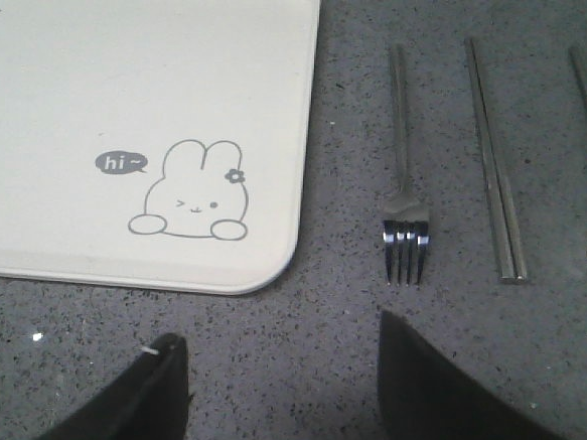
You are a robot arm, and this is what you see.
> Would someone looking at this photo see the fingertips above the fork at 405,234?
No.
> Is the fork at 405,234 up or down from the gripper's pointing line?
Down.
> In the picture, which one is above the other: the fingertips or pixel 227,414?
The fingertips.
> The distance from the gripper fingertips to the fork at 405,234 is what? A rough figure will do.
169 mm.
